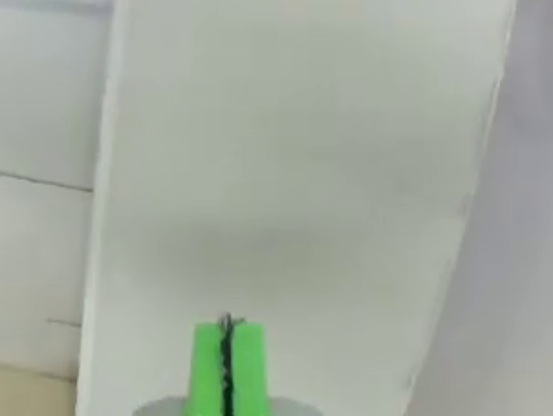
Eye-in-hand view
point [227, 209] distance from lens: 230 millimetres
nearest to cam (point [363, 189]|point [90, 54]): point [363, 189]
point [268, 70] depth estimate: 212 millimetres
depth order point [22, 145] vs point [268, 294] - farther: point [22, 145]
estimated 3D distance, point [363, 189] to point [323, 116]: 27 millimetres
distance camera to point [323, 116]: 209 millimetres
